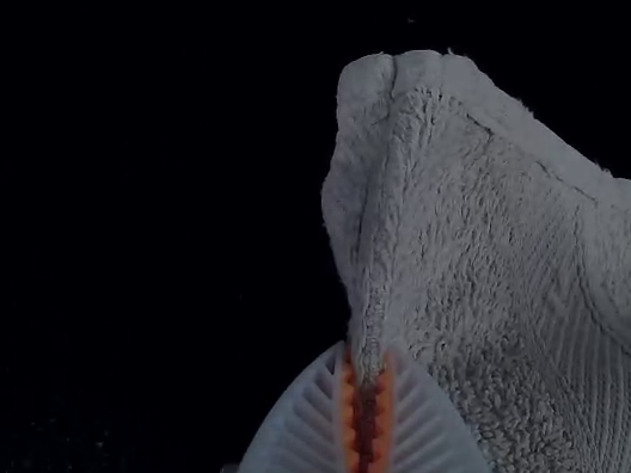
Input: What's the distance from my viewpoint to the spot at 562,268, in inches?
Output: 6.0
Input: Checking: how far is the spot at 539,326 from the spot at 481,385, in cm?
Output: 2.1
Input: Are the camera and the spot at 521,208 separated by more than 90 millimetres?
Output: yep
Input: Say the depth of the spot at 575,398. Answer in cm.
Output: 14.6
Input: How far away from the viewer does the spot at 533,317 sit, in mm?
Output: 151
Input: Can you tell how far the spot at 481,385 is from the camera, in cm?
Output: 14.6
